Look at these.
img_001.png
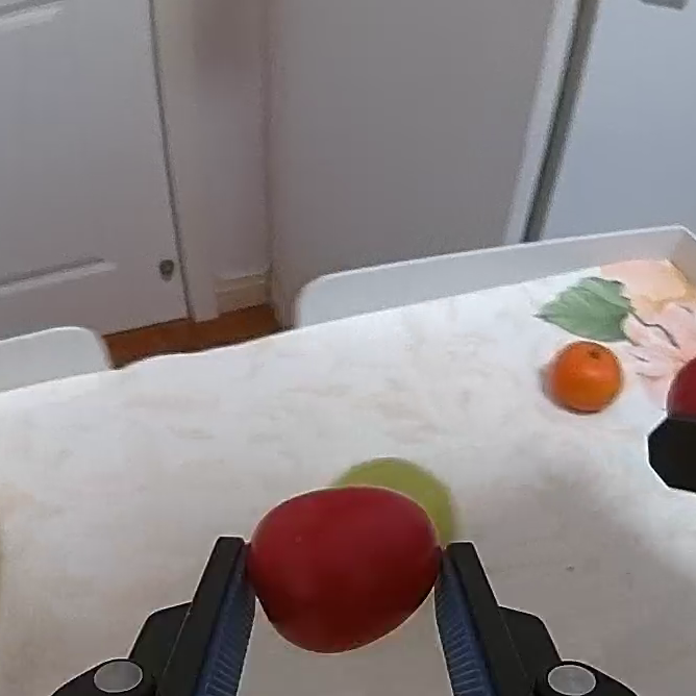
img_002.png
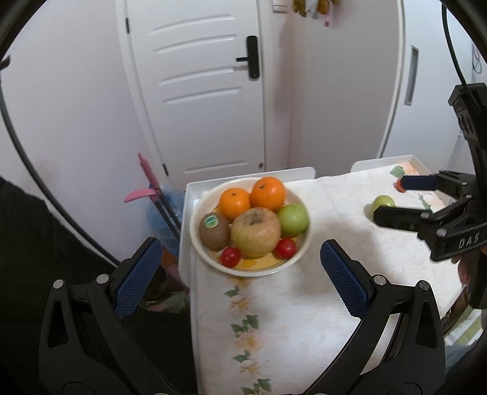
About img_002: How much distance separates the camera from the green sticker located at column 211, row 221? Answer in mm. About 282 mm.
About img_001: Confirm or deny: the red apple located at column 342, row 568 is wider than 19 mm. Yes
